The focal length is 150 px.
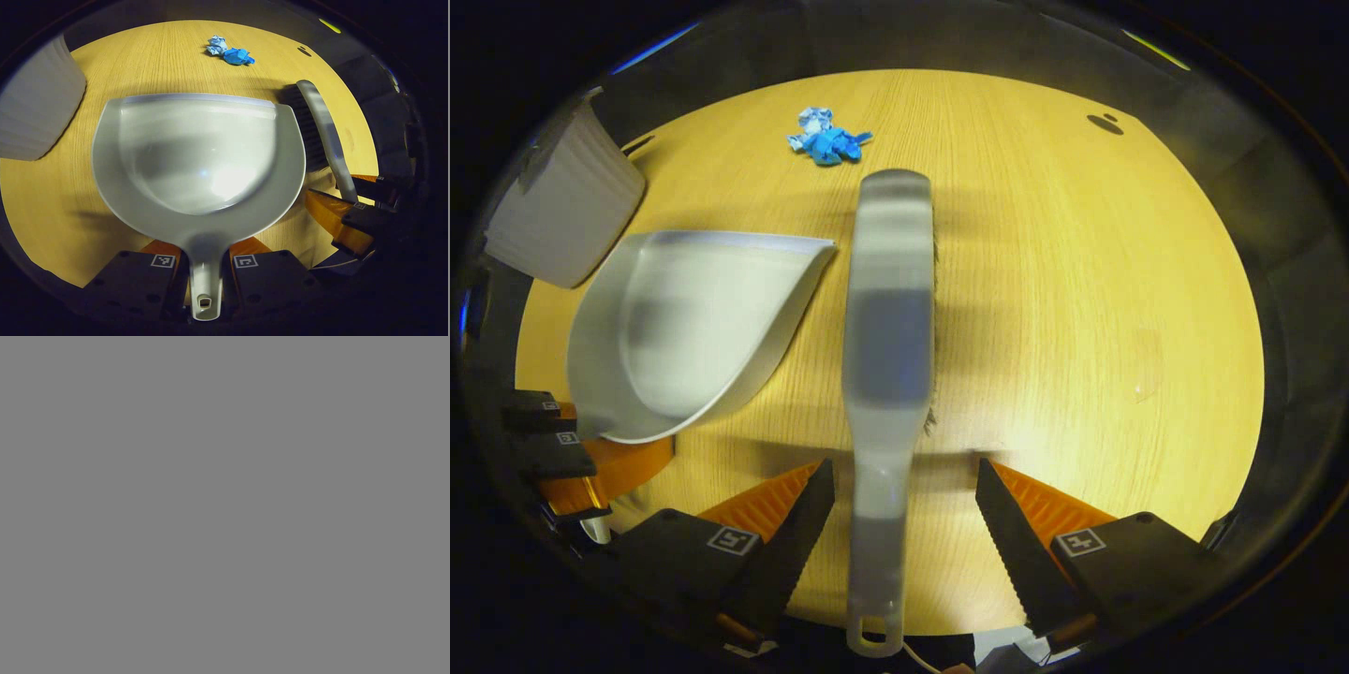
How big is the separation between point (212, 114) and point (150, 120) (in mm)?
58

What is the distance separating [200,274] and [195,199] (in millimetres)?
72

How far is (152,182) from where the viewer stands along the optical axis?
0.390 feet

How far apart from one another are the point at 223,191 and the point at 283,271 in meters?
0.09

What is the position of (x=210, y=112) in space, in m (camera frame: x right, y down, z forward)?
(-0.012, -0.060, 0.131)

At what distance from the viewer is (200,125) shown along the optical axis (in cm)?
13.0

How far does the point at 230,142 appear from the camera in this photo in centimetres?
13.7

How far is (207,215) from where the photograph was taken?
0.394 ft

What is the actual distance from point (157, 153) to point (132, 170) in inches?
1.14

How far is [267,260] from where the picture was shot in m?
0.07

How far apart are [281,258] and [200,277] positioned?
62 mm

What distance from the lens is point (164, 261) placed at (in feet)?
0.21

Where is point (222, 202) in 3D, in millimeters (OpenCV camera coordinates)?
(-1, 34, 129)

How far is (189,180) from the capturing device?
12.7 centimetres

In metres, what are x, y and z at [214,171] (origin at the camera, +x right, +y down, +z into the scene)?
(-0.008, 0.003, 0.132)

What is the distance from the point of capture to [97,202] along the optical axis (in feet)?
0.35

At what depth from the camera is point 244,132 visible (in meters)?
0.14
